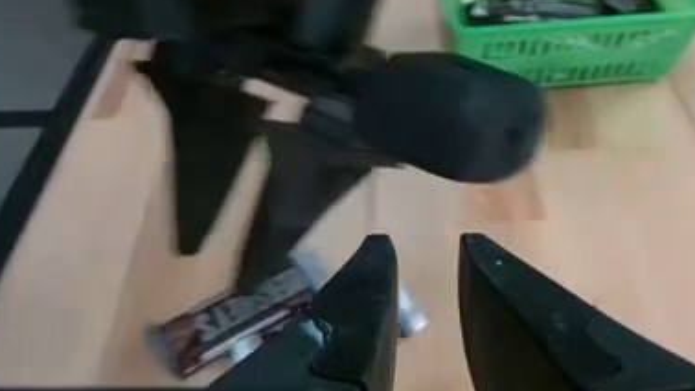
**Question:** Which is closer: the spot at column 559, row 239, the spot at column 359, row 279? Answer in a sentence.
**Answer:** The nearer to the camera, of the spot at column 559, row 239 and the spot at column 359, row 279, is the spot at column 359, row 279.

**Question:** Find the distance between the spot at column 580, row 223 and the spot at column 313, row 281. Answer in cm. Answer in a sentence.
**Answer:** distance from the spot at column 580, row 223 to the spot at column 313, row 281 is roughly 13.6 cm

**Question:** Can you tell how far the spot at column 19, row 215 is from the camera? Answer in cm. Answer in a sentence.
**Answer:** The depth of the spot at column 19, row 215 is 33.2 cm.

